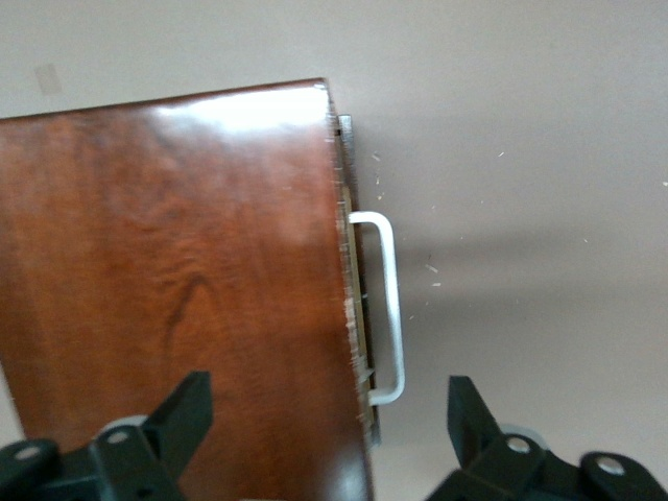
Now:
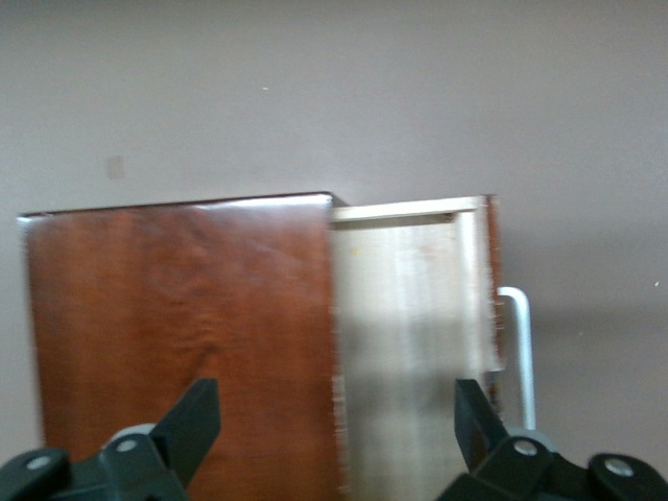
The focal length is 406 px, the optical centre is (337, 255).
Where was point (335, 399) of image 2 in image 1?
[349, 324]
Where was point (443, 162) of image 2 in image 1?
[440, 54]
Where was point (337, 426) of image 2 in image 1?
[353, 353]
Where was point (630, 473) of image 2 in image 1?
on the gripper
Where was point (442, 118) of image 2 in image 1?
[438, 0]
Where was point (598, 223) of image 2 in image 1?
[609, 119]
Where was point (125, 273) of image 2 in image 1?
[79, 198]
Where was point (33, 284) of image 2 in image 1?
out of view
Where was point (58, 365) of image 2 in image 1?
[14, 314]
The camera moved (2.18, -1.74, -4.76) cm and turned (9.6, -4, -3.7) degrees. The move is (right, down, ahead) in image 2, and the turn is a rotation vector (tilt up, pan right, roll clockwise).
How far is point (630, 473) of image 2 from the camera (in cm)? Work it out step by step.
Match in image 1: it moves with the camera, so can't triangulate
Depth by eye: about 9.1 cm
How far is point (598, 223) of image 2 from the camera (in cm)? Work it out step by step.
Match in image 1: (609, 119)
Lens distortion: small
Without the rotation = (609, 119) rotated by (-9.6, 4, 3.7) degrees = (647, 205)
Parallax in x = 647 - 598 = 49 px
Pixels from centre = 647 - 337 = 310 px
Depth = (focal length * move right - pixels from centre * move ahead) / parallax = (406 * 2.18 - 310 * (-4.76)) / 49 = (885.08 - (-1475.6)) / 49 = 2360.68 / 49 = 48.2 cm
